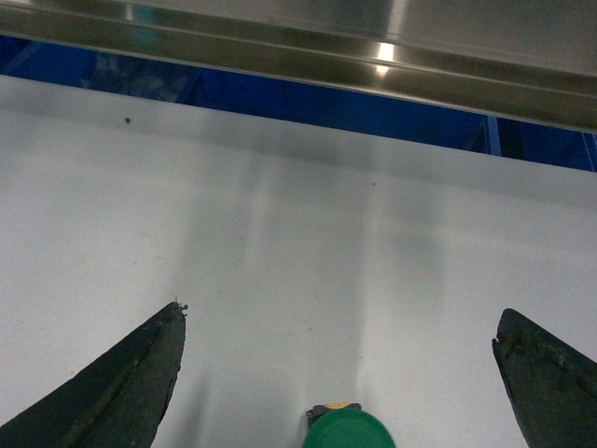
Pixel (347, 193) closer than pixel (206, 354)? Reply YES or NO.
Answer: NO
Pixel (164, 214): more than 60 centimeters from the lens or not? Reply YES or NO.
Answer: NO
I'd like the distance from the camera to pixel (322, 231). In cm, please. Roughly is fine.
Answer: 27 centimeters
